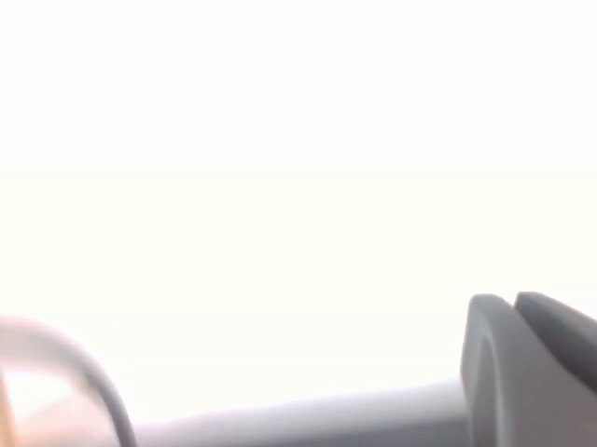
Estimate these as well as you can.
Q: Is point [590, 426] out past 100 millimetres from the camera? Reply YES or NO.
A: NO.
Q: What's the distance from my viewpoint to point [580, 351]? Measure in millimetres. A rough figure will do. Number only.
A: 89
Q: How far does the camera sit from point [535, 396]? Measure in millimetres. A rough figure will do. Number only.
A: 73
